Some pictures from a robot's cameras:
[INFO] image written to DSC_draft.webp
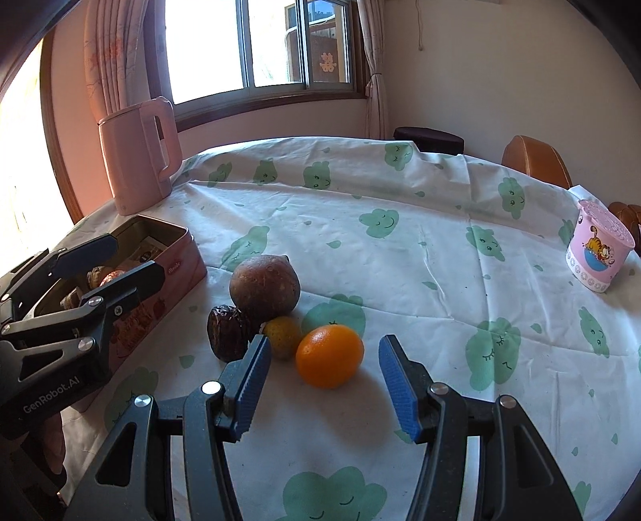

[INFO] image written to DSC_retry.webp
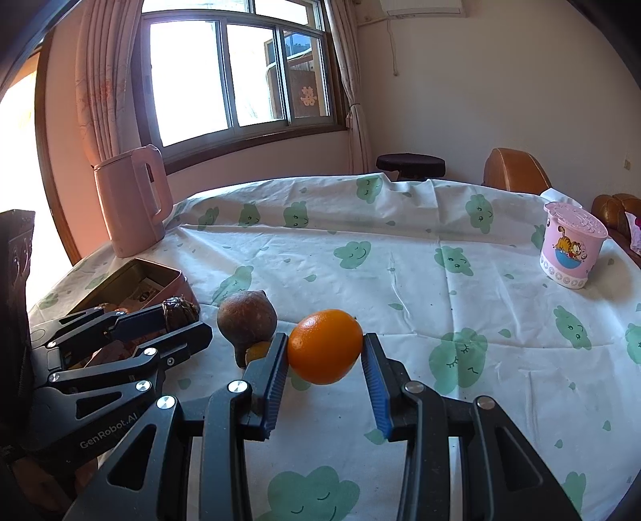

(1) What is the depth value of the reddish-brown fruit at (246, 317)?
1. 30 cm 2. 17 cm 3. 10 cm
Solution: 2
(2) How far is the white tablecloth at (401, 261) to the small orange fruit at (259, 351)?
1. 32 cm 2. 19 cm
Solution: 2
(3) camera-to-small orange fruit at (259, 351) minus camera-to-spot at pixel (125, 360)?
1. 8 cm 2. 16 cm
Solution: 1
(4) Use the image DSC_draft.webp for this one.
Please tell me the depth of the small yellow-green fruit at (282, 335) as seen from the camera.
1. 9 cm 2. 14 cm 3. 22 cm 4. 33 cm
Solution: 2
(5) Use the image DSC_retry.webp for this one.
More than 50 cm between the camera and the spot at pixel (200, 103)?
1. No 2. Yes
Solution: 2
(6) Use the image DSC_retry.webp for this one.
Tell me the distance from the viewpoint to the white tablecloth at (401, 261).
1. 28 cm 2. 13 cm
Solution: 1
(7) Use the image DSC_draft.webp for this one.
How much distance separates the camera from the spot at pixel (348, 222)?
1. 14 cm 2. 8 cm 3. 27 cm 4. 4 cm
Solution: 3
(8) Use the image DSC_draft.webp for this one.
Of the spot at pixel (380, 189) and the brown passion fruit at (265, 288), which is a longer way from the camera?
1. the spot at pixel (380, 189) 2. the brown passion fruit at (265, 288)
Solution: 1
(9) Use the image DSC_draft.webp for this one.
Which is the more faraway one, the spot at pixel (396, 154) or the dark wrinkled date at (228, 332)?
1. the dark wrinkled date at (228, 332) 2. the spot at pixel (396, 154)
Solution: 2
